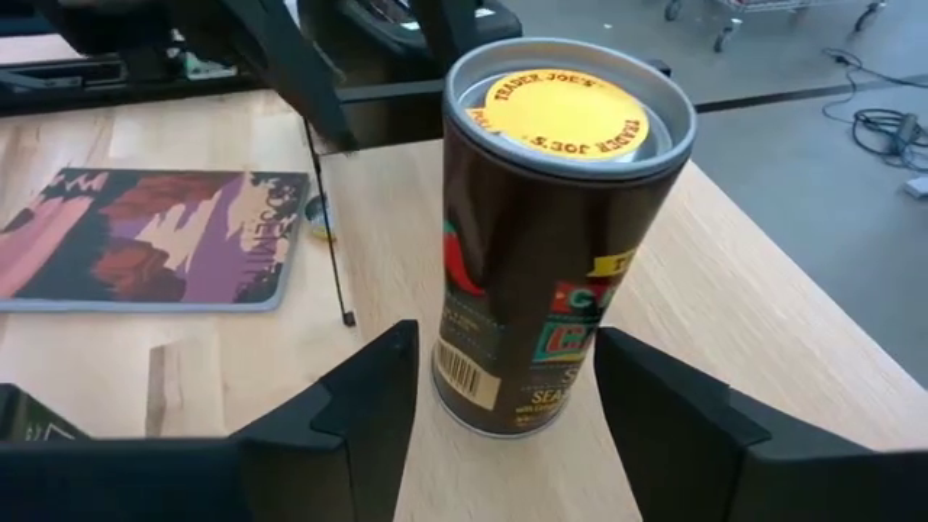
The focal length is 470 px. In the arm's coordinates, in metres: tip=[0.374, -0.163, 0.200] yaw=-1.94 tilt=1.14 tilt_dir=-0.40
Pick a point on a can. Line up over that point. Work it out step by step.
Can: pixel (572, 121)
Going straight down, the gripper lands at: (488, 447)
Offset right in the image: about 0.008 m
Offset up in the image: about 0.023 m
Image right, in the arm's axes = (cos(yaw), sin(yaw)) = (cos(-1.94), sin(-1.94)) = (-0.361, -0.933)
Image up, in the arm's axes = (-sin(yaw), cos(yaw)) = (0.933, -0.361)
Move = offset right * image right + offset up * image up = 0.008 * (-0.361, -0.933) + 0.023 * (0.933, -0.361) = (0.019, -0.016) m
Goal = tip + move = (0.374, -0.163) + (0.019, -0.016) = (0.393, -0.179) m
Distance to move = sqrt(0.019^2 + (-0.016)^2) = 0.025 m
Lined up before moving (within 0.02 m)? 0.025 >= 0.02, so no
